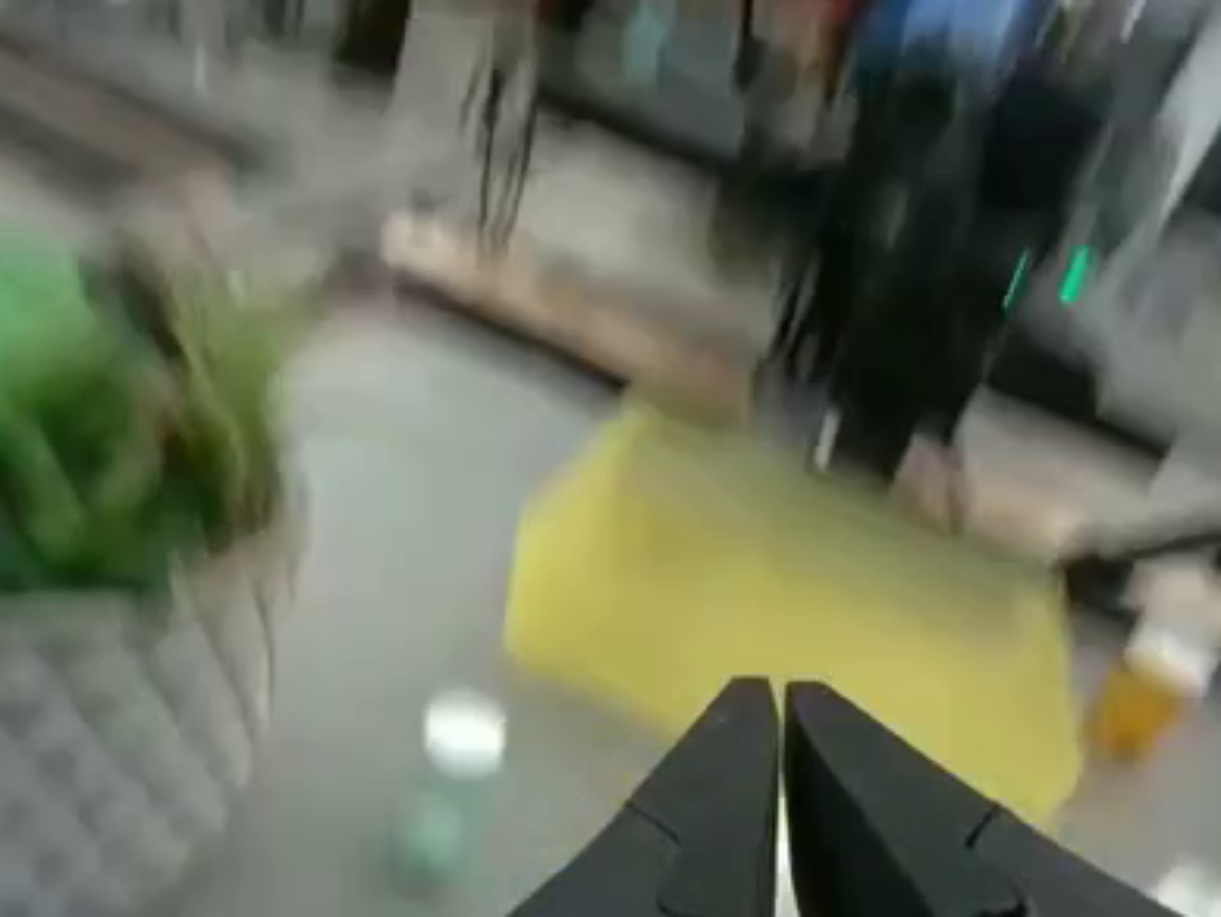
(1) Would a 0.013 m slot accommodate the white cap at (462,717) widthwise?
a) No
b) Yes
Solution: a
